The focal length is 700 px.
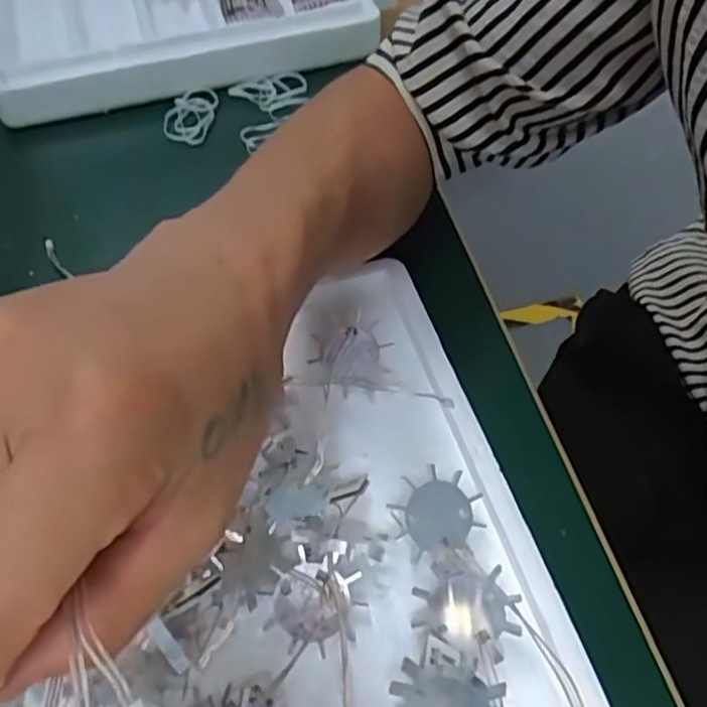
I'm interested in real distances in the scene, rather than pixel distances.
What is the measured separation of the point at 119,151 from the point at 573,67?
300 mm

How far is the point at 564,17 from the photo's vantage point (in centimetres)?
29.4

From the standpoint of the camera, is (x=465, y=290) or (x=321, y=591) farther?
(x=465, y=290)

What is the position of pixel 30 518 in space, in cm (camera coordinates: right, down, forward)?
(-5.9, 3.0, 12.9)

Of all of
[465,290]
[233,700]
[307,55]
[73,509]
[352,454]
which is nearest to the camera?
[73,509]

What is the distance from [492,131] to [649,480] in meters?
0.26

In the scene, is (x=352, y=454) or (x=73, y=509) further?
(x=352, y=454)

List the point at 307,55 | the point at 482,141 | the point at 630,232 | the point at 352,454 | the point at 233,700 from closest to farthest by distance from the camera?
the point at 233,700 → the point at 352,454 → the point at 482,141 → the point at 307,55 → the point at 630,232

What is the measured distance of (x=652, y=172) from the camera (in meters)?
0.74

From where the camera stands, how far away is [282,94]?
48.9 cm

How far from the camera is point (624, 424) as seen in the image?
48.4cm

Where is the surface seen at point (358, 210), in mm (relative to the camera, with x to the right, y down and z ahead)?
(2, -60, 294)

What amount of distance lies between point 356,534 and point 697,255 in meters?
0.35

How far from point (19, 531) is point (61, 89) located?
0.41 m

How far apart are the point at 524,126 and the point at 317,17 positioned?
228 mm

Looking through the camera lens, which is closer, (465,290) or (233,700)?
(233,700)

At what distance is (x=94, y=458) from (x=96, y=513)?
11 millimetres

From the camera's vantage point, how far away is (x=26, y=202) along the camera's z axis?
42.3 cm

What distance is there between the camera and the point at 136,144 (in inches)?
18.54

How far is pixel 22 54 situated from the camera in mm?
674

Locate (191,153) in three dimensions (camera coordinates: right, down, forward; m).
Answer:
(-0.107, -0.133, 0.465)

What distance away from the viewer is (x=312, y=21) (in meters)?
0.49

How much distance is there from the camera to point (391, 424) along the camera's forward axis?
325 mm
